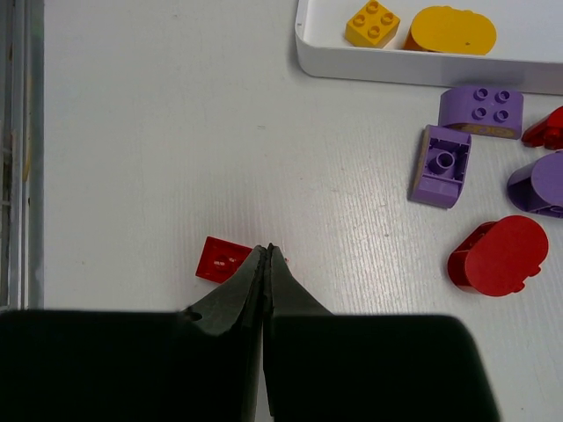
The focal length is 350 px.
Which object is closer to the gripper's fingertips in 3D space, the red lego seen at (222, 258) or the yellow lego seen at (374, 25)?
A: the red lego
B: the yellow lego
-> A
To put the red lego seen at (222, 258) at the white tray seen at (524, 61), which way in the frame must it move? Choose up or down.
A: up
B: down
-> A
To put the yellow lego seen at (374, 25) where the white tray seen at (524, 61) is, should it go right or left in the photo?
A: left
B: right
-> B
